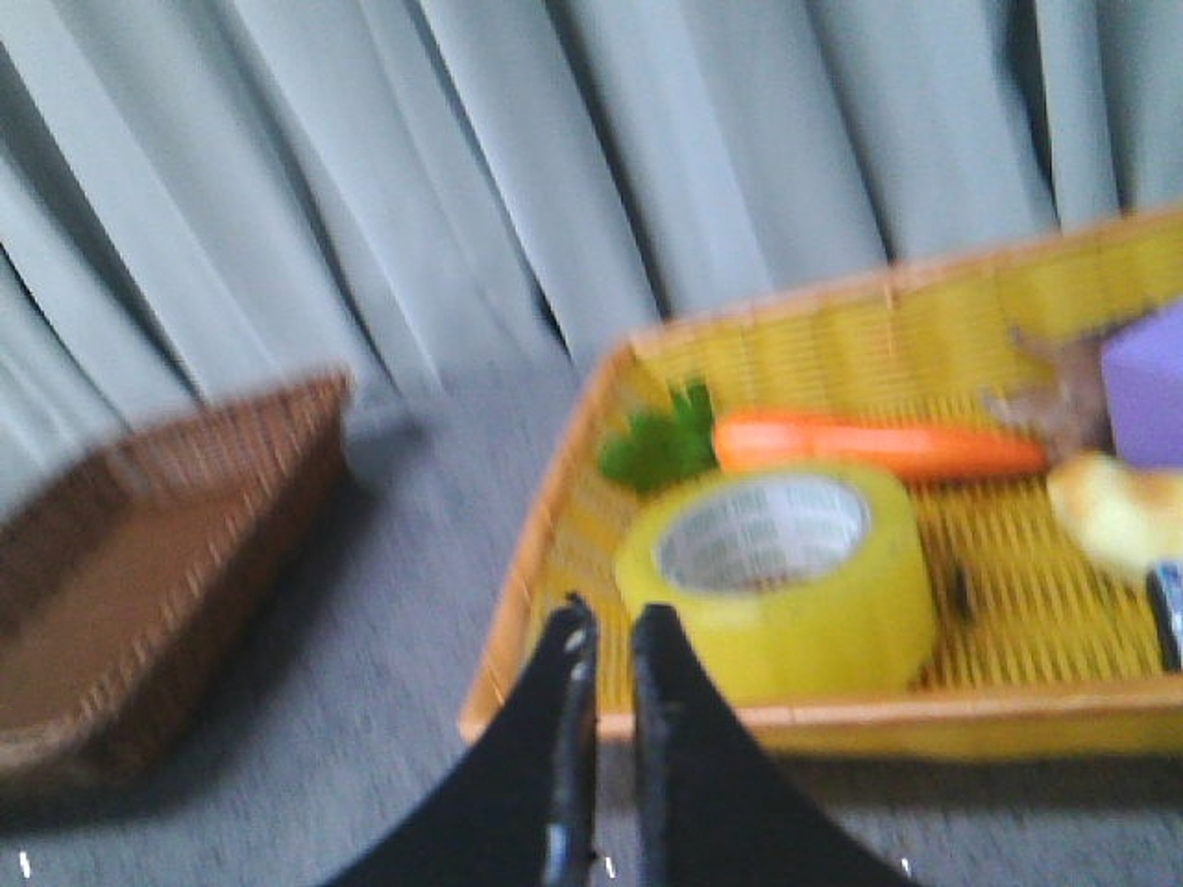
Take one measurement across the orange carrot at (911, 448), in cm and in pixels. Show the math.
True span: about 14.4 cm
Opposite edges: (713, 438), (1044, 455)
Span in pixels = sqrt((1044 - 713)^2 + (455 - 438)^2) = 331 px
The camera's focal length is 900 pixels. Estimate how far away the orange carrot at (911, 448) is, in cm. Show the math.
Distance from the camera = focal length * true span / span in pixels = 900 * 14.4 / 331 = 39.2 cm
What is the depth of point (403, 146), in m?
0.623
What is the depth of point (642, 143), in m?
0.621
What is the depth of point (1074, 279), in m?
0.433
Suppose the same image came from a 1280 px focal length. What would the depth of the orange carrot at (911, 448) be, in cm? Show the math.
Distance from the camera = focal length * true span / span in pixels = 1280 * 14.4 / 331 = 55.7 cm
